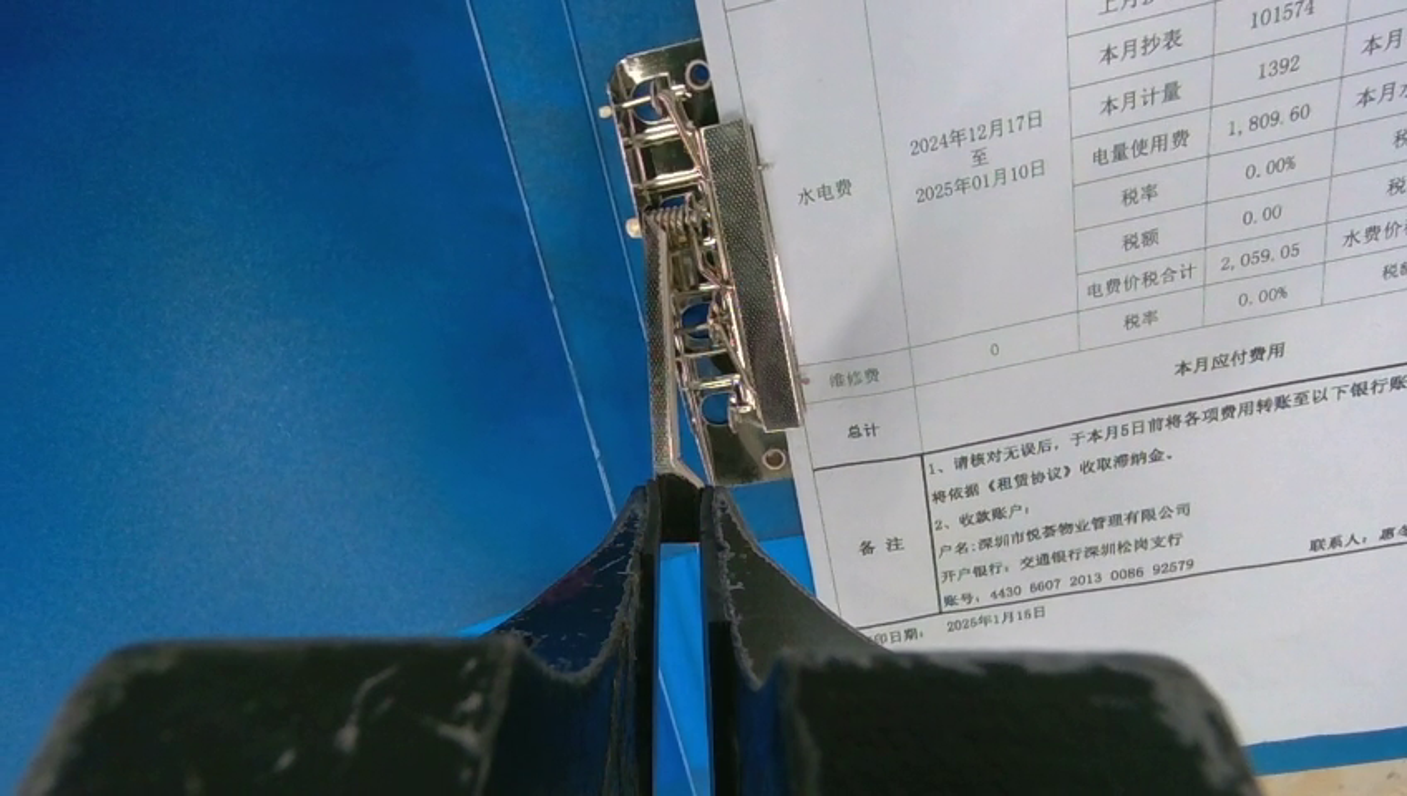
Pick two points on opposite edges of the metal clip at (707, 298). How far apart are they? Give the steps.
Physical size ≈ 9.7 cm
Opposite edges: (669, 46), (735, 483)
Apparent size = √((735 − 669)² + (483 − 46)²) = 442 px
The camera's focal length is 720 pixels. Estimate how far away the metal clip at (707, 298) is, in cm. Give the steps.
Distance from the camera = focal length × physical size / apparent size = 720 × 9.7 / 442 = 15.8 cm
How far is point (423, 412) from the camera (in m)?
0.17
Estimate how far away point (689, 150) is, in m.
0.14
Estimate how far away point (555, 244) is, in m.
0.16
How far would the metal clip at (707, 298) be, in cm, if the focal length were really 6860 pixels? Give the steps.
Distance from the camera = focal length × physical size / apparent size = 6860 × 9.7 / 442 = 150.5 cm
